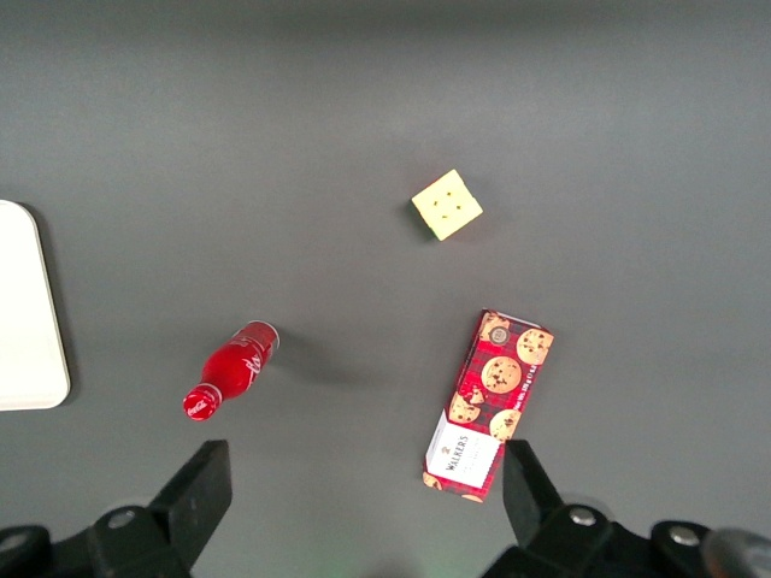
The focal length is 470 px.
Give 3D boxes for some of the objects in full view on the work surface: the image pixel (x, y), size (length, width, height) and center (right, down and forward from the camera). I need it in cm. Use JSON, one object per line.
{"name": "red soda bottle", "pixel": [231, 370], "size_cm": [5.0, 4.4, 18.5], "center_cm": [-15.6, 7.6, 50.4]}

